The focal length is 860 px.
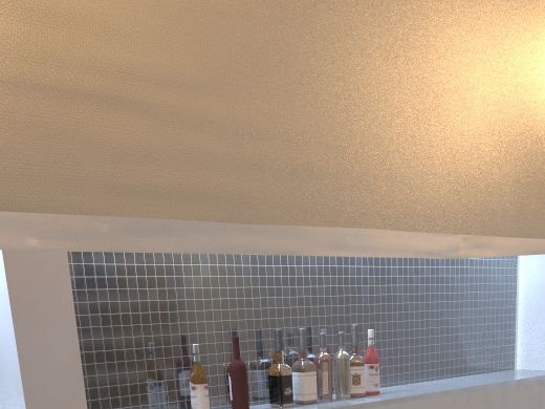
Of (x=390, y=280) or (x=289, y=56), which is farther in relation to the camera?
(x=390, y=280)

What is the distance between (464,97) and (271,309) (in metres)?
1.38

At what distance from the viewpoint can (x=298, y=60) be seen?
89 cm

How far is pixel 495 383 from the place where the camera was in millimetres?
2652

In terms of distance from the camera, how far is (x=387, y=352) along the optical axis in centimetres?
265

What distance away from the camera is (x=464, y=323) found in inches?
115

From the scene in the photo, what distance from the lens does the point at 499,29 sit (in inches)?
43.3

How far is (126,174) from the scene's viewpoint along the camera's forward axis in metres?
0.75

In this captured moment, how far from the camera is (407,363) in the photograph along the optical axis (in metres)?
2.71

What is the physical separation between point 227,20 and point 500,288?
240 centimetres

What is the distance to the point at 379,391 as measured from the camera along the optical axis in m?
2.52

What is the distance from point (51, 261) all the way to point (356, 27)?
3.48 ft

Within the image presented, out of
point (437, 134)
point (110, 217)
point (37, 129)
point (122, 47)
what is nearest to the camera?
point (37, 129)

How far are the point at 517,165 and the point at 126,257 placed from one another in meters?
1.17

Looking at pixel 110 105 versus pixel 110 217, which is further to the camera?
pixel 110 217

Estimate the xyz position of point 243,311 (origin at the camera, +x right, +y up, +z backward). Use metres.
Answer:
(-0.08, -0.25, -2.30)

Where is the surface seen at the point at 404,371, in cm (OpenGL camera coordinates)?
(40, -47, -270)

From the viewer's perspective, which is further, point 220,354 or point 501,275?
point 501,275

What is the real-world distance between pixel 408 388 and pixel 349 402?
0.36 m

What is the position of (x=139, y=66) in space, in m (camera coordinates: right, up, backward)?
(-0.10, 0.09, -0.78)

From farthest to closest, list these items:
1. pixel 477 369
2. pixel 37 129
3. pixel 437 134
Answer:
1. pixel 477 369
2. pixel 437 134
3. pixel 37 129

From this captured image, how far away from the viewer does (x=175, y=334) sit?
2154 millimetres

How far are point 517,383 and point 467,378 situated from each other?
0.58ft
